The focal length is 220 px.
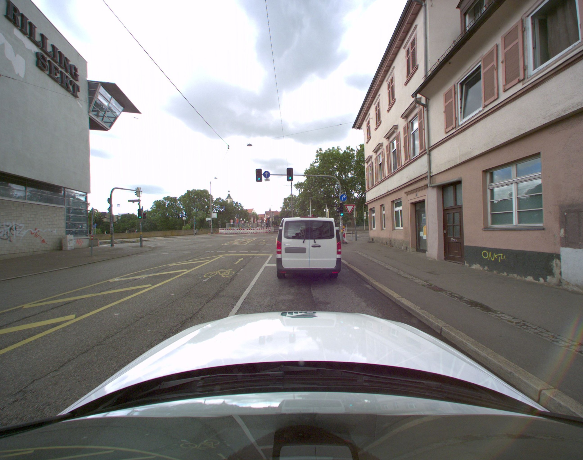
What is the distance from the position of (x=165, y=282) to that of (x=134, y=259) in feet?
23.6

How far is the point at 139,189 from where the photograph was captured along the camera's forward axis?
27.5 m

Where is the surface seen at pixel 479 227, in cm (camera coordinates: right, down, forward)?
(588, -5, 696)

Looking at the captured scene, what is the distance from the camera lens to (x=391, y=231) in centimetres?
1409

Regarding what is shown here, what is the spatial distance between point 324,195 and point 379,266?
35.2m

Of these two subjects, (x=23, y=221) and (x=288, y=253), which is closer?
(x=288, y=253)

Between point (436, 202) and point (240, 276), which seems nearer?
point (240, 276)

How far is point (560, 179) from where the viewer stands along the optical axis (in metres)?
4.82

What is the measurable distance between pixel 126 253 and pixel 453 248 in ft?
61.4

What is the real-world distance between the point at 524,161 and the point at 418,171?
4763 mm

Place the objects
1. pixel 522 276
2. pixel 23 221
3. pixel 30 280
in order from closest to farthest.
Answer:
pixel 522 276 < pixel 30 280 < pixel 23 221

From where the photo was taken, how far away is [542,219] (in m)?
5.21

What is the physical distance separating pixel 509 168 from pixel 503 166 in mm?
222

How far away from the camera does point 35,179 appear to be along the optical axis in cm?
1337

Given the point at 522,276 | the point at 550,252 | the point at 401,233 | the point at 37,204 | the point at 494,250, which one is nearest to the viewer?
the point at 550,252

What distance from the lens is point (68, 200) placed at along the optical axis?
17343 mm

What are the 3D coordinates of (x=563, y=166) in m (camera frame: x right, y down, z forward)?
(5.84, -1.35, 4.75)

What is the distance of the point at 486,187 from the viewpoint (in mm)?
6832

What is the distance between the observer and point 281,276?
19.5 feet

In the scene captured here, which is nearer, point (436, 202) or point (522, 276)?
point (522, 276)

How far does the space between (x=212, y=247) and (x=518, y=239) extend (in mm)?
15887

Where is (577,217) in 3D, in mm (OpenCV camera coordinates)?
(5876, -222, 4552)

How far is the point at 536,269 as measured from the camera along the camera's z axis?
212 inches
